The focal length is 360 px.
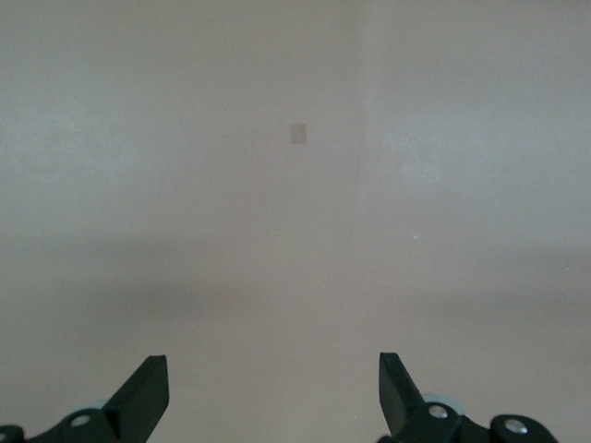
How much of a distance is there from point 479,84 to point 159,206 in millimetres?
526

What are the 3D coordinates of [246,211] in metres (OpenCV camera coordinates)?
(-0.081, -0.021, 0.555)

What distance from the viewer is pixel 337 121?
543 mm

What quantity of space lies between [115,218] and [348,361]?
1.427 ft

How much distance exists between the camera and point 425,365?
593 millimetres

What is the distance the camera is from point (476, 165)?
558 mm

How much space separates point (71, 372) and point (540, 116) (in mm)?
849

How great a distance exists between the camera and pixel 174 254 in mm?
558

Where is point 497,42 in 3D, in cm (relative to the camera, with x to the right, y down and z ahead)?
(30.2, -27.7, 53.8)

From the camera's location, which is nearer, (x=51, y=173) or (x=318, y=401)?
(x=51, y=173)

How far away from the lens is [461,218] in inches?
22.32

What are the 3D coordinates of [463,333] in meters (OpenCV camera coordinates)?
(0.273, 0.179, 0.589)

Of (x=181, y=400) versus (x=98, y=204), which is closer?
(x=98, y=204)

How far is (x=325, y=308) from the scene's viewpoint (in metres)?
0.577

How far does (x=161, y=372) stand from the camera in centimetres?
14.5

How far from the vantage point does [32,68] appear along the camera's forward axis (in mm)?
519

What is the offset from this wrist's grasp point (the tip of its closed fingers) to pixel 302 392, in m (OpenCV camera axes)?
(0.017, 0.216, 0.427)

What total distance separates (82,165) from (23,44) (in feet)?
0.613

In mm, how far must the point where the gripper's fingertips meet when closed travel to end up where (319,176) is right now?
414

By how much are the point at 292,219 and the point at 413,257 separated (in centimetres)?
20.3

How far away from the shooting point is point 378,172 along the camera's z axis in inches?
21.82

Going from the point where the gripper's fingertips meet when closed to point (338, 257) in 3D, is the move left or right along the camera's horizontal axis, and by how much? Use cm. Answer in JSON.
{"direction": "right", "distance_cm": 7.4}

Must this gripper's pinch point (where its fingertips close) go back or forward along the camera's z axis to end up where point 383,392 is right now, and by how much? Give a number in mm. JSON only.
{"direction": "back", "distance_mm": 24}

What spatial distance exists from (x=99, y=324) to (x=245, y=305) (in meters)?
0.234

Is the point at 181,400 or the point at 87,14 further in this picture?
the point at 181,400
